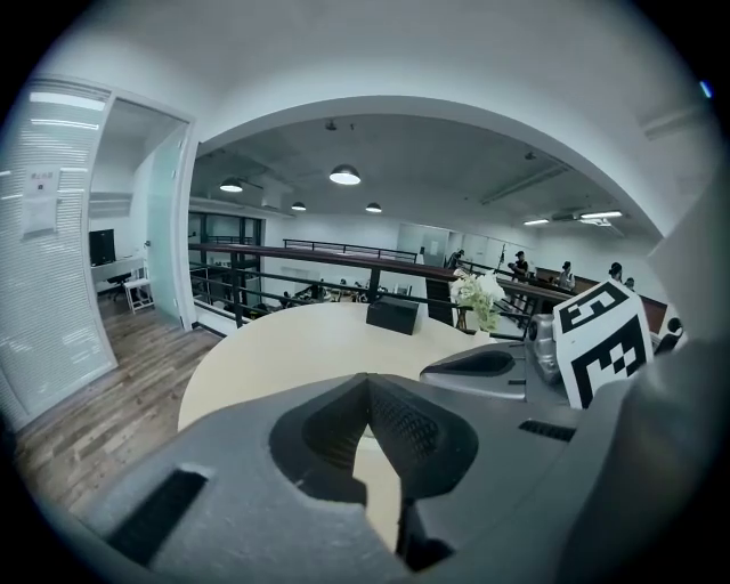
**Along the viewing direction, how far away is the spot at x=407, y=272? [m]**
1.090 m

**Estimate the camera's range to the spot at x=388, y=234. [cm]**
598.1 cm

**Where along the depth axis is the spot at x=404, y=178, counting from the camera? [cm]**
478.7 cm

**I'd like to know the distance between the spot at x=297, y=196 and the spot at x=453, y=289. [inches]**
275.2 in

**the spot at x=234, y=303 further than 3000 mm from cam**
no

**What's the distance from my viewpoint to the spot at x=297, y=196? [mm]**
5847 mm

